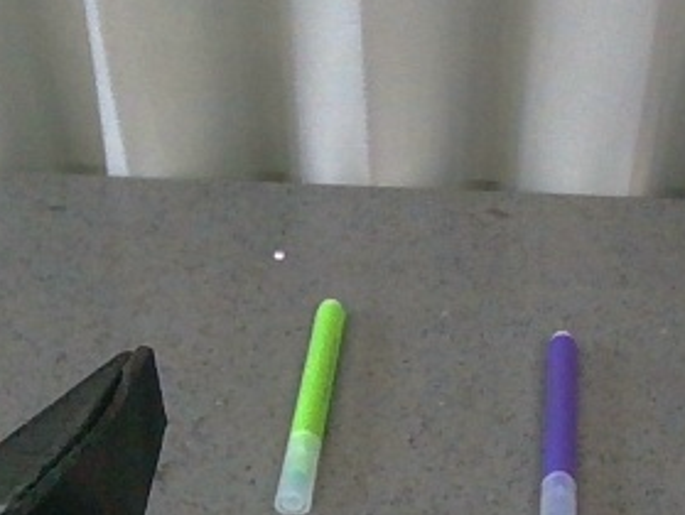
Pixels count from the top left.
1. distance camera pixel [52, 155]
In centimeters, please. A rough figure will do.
It's about 72 centimeters away.
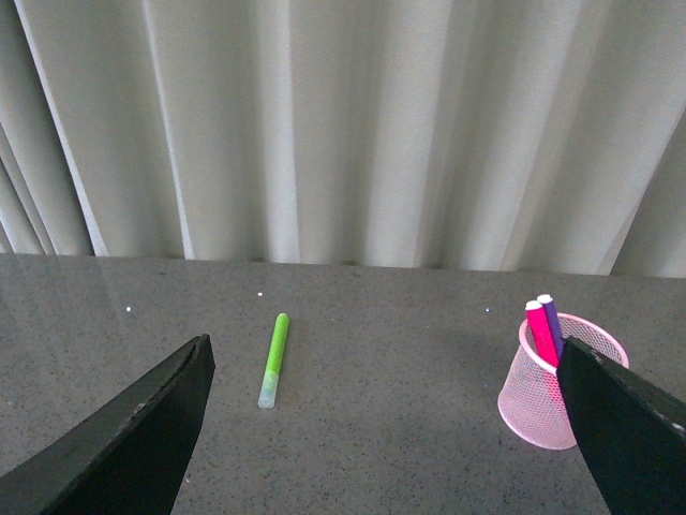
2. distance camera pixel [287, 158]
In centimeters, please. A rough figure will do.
It's about 56 centimeters away.
